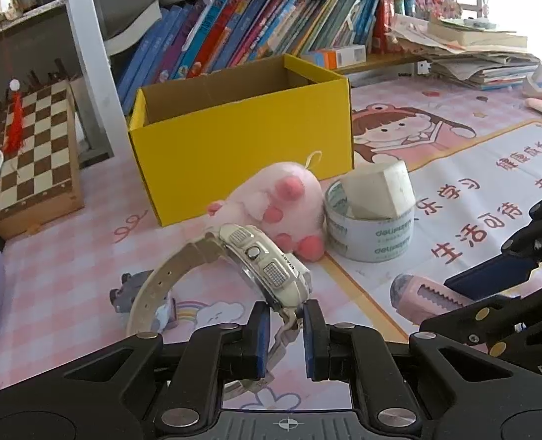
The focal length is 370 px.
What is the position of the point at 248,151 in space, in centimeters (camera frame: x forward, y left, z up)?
(38.7, 2.4, 7.3)

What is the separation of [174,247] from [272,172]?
0.138m

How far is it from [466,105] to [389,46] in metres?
0.312

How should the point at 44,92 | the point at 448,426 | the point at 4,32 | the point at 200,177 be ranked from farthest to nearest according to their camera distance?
1. the point at 4,32
2. the point at 44,92
3. the point at 200,177
4. the point at 448,426

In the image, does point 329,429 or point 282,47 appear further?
point 282,47

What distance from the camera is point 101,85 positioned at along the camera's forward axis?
1.800 ft

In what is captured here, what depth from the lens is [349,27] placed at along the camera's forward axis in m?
0.763

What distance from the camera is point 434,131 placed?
51.5 cm

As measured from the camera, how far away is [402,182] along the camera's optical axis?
0.281 m

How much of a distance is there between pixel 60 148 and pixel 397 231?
0.470m

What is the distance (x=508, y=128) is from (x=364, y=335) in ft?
1.868

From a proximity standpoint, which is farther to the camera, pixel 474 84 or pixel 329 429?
pixel 474 84

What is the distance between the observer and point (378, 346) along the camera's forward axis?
0.284 ft

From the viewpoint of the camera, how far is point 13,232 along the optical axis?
44.0cm

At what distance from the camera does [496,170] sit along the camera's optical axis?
404 mm

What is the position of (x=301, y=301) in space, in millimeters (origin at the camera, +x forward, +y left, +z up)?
(143, -12, -32)

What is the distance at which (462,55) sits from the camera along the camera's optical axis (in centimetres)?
65.8

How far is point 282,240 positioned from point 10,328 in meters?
0.298

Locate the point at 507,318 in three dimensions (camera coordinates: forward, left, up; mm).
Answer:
(114, -88, -37)

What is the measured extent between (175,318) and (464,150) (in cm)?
42.3

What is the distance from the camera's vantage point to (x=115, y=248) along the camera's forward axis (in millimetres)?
390

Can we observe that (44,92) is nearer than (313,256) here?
No

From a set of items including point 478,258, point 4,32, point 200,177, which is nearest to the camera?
point 478,258
